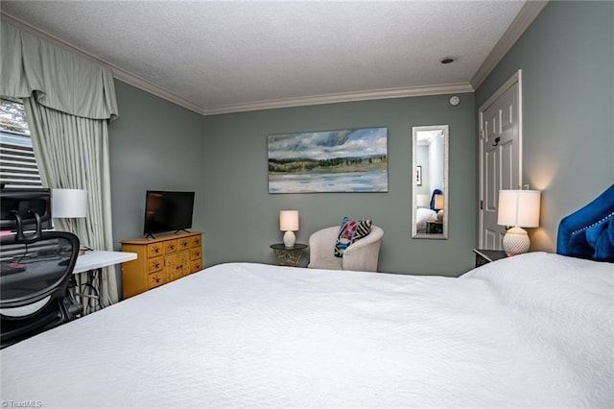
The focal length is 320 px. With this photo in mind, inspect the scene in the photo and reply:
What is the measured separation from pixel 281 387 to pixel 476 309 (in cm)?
84

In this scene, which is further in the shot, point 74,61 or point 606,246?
point 74,61

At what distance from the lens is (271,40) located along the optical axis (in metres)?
2.81

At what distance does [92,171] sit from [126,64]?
45.8 inches

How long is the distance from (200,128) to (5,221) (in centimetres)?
346

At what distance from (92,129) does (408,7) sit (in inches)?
119

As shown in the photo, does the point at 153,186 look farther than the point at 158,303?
Yes

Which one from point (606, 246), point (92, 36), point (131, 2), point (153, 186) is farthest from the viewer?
point (153, 186)

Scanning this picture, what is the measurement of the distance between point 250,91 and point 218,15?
1742mm

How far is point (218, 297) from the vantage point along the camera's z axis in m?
1.41

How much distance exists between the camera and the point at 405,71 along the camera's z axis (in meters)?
3.52

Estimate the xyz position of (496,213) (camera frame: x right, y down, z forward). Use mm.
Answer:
(1908, 92, 3186)

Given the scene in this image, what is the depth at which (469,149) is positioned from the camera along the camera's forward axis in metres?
3.96

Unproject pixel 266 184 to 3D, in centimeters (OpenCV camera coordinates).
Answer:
(-61, -29, 470)

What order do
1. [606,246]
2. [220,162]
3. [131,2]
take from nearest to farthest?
1. [606,246]
2. [131,2]
3. [220,162]

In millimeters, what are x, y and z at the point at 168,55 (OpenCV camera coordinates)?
(-1352, -1455, 3084)

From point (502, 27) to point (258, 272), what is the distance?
9.09 feet

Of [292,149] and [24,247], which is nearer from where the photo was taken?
[24,247]

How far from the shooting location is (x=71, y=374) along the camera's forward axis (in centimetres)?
78

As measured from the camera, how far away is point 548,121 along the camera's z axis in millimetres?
2139

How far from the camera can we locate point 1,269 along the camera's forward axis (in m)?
1.39

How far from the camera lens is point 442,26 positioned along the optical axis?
2609 millimetres

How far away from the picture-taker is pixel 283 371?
79 cm
